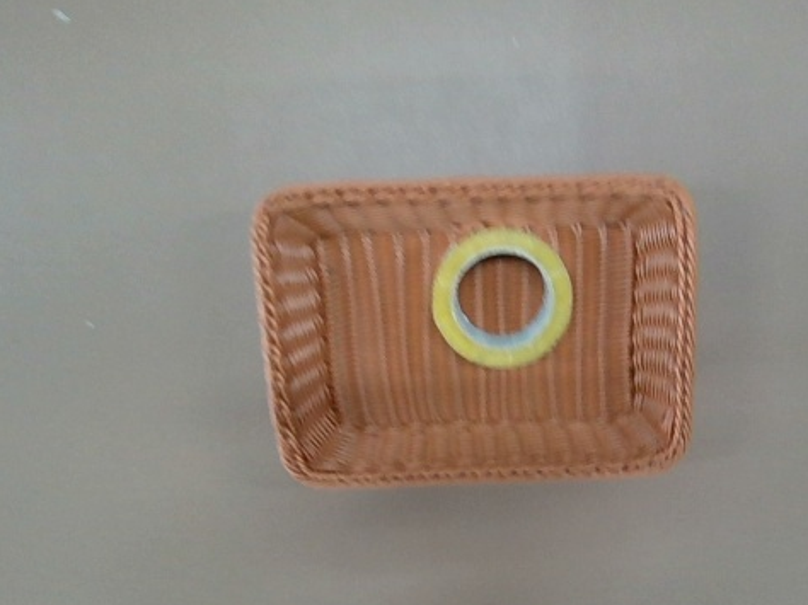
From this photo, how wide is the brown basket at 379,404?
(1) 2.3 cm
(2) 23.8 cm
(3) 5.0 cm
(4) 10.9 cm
2
